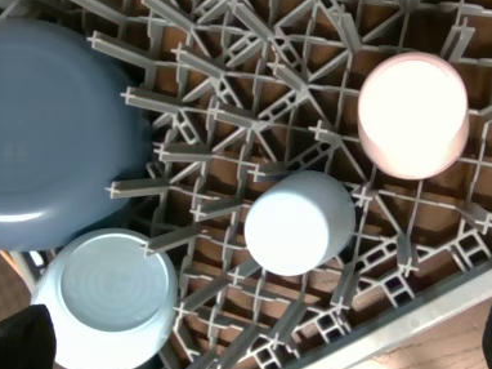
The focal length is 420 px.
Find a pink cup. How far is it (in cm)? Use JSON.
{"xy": [414, 121], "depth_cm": 22.9}
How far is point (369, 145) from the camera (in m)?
0.26
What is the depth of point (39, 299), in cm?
32.2
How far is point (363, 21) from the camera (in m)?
0.34
